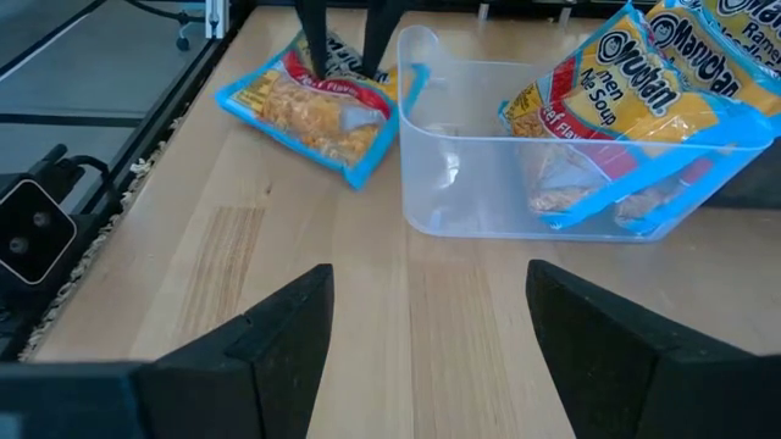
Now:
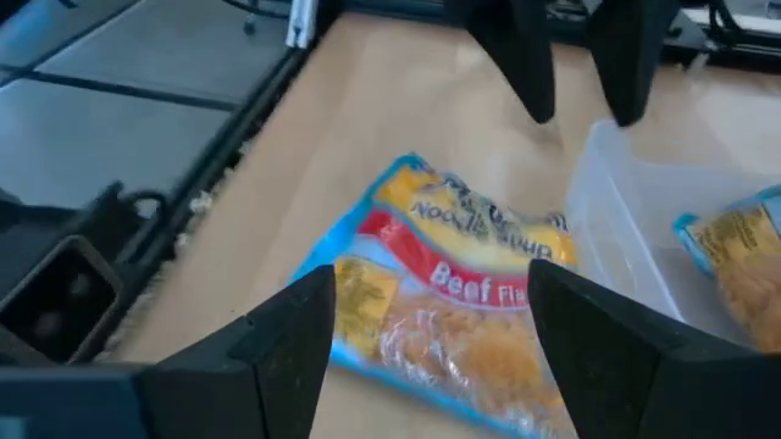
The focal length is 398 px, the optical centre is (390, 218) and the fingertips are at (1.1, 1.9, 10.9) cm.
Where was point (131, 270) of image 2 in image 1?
[84, 219]
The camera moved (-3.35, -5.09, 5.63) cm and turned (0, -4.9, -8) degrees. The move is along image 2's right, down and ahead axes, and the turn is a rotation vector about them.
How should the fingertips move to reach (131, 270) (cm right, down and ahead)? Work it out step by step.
Match in image 1: (84, 219)
Lens distortion: small
With the camera's turn undone = (84, 219) rotated by (0, 4.9, 8) degrees = (137, 181)
Shift in y = 181 - 270 = -89 px
Pixels from centre = 181 - 218 = -37 px
Depth = (focal length · move down - pixels from centre · move ahead) / shift = (398 · (-5.09) - (-37) · 5.63) / (-89) = (-2025.82 - (-208.31)) / (-89) = -1817.51 / (-89) = 20.4 cm
Right of the camera ≈ -13.5 cm
Down from the camera ≈ 2.7 cm
From the fingertips = (right, down, depth) - fingertips = (-13.5, 2.7, 20.4) - (1.1, 1.9, 10.9) = (-14.6, 0.8, 9.5) cm
Would closing now pinch that exact spot? no
